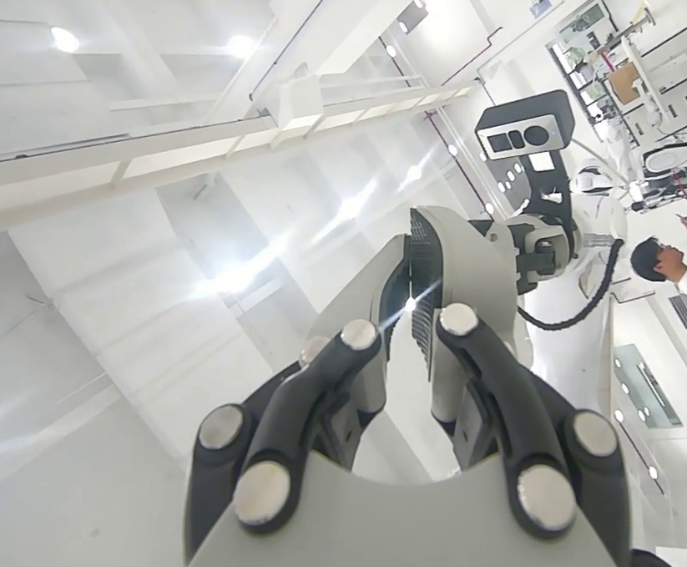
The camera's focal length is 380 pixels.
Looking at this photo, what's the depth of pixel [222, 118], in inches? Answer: That's 218.7 inches.
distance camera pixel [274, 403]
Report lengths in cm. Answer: Approximately 7.9 centimeters.
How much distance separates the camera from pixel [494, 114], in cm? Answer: It's 26.2 centimeters away.
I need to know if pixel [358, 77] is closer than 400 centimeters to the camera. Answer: No.
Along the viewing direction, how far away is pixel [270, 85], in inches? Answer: 226.1 inches, roughly.
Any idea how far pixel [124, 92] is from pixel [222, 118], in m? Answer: Straight line: 1.173 meters.
